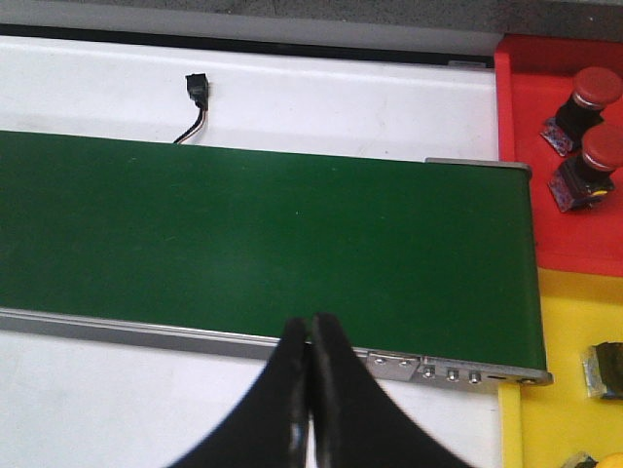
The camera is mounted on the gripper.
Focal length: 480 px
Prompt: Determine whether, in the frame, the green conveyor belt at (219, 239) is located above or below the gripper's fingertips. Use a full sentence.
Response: In the frame, the green conveyor belt at (219, 239) is above the gripper's fingertips.

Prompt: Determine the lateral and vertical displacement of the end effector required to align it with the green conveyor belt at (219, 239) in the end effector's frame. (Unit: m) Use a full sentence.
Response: To line the gripper up with the green conveyor belt at (219, 239) in its own frame, it should move 0.070 meters to the left and 0.063 meters down.

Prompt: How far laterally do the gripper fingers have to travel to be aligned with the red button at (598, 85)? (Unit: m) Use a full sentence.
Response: The horizontal offset in the image from the tool tip to the red button at (598, 85) is 0.226 meters to the right.

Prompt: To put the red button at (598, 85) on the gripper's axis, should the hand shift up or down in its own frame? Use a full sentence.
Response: In the gripper frame, the vertical direction toward the red button at (598, 85) is up.

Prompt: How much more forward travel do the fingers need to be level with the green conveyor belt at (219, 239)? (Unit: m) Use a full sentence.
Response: The approach depth from the fingertips to the green conveyor belt at (219, 239) is about 0.225 meters.

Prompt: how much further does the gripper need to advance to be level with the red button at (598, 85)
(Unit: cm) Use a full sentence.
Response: Only counting the approach direction, the red button at (598, 85) is forward of the fingertip plane by 30.3 centimeters.

